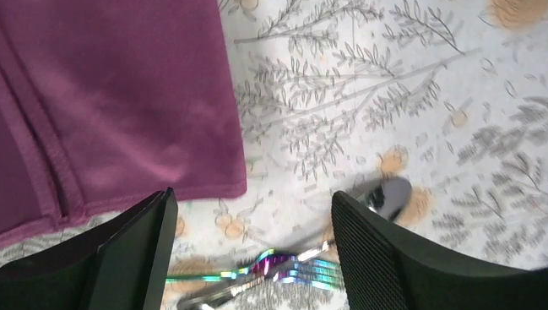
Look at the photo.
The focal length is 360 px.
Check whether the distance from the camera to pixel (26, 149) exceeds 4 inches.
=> Yes.
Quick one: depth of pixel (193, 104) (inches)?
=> 7.0
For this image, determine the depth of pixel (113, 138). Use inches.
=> 7.1
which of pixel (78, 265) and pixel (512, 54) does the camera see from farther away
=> pixel (512, 54)
